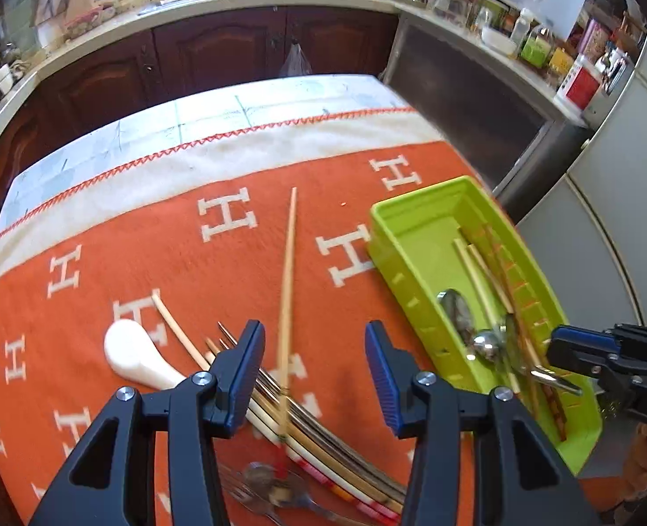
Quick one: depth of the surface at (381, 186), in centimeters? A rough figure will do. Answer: approx. 25 cm
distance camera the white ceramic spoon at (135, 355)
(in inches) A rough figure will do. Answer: approx. 5 in
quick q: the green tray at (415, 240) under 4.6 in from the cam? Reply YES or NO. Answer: NO
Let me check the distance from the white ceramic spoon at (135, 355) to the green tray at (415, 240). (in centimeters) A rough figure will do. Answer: approx. 23 cm
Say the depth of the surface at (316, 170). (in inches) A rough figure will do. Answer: approx. 10 in
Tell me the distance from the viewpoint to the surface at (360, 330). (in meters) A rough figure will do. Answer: approx. 0.19 m
